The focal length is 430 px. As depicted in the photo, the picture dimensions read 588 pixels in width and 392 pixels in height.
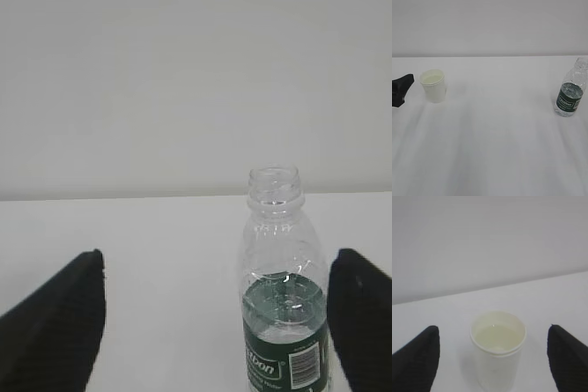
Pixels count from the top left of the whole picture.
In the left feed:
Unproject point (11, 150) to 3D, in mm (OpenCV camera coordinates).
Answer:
(-276, -69, 663)

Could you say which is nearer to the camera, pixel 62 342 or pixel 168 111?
pixel 62 342

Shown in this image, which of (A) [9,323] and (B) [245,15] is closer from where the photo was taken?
(A) [9,323]

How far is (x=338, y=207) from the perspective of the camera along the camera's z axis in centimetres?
53.1

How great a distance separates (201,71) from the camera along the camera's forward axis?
0.548m

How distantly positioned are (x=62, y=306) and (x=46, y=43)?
0.554 meters

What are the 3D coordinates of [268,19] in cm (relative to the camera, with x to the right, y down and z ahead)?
(8.6, -20.9, 50.2)

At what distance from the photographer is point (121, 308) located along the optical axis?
42.4 cm

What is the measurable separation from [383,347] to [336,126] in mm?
496

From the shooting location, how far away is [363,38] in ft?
1.609

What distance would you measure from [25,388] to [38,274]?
0.451 metres

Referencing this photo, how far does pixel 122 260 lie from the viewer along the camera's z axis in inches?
19.58

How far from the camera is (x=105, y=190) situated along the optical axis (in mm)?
664

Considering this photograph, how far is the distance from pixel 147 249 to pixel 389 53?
1.196ft

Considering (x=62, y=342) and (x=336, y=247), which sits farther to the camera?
(x=336, y=247)

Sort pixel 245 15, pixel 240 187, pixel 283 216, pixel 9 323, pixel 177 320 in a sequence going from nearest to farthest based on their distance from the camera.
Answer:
pixel 9 323, pixel 283 216, pixel 177 320, pixel 245 15, pixel 240 187

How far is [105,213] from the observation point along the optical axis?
0.607 m

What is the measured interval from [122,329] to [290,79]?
34.8 cm

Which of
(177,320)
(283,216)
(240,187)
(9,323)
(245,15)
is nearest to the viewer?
(9,323)

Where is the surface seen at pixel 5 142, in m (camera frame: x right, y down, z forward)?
(-0.282, -0.079, 0.659)

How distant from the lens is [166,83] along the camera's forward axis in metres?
0.564

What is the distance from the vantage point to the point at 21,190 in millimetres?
695

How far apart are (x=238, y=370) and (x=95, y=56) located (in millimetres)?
422
